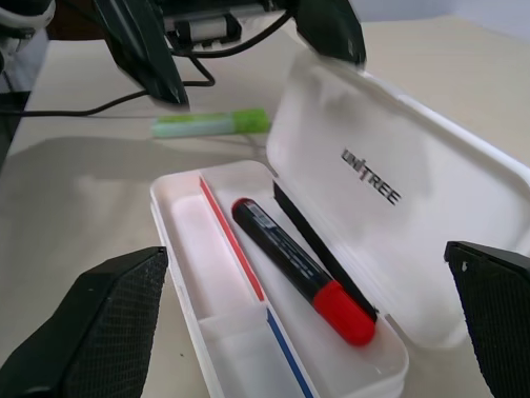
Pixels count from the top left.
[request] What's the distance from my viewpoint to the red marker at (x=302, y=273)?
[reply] 21.9 centimeters
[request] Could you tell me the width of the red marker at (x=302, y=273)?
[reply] 1.6 centimeters
